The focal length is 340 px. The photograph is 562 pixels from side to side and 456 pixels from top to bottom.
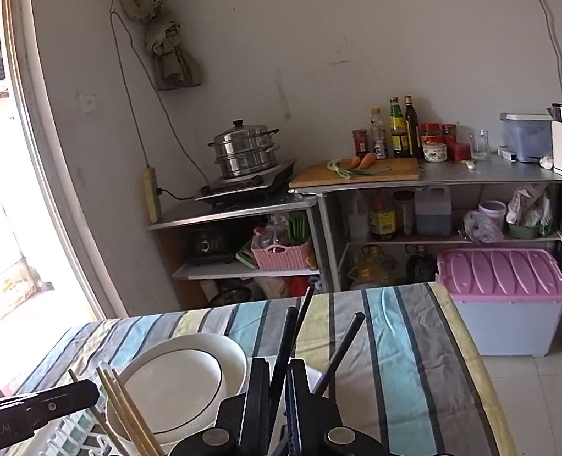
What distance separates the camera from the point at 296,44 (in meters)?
1.389

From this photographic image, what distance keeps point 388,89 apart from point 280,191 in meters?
0.657

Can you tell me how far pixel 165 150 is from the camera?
4.932ft

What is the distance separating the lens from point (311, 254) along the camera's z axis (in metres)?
1.239

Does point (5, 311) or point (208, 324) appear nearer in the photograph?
point (208, 324)

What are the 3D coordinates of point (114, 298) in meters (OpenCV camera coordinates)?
(-0.671, 0.263, 1.227)

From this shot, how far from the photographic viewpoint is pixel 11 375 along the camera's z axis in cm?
171.0

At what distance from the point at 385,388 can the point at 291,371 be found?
0.271 meters

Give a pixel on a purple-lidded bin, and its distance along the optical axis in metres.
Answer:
(502, 301), 0.966 metres

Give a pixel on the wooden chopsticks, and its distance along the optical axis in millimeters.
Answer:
(128, 411), 195 millimeters

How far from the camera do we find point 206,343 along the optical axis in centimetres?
34.3

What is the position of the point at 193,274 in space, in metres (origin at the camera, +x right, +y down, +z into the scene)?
(-0.386, 0.201, 1.448)

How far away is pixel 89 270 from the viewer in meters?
1.178

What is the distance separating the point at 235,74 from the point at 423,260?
1.227m

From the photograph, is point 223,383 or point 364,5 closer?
point 223,383

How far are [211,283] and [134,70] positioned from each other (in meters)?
1.106

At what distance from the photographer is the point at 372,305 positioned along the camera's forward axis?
47.3 centimetres

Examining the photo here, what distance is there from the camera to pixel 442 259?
128.7 centimetres

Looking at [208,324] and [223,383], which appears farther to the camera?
[208,324]
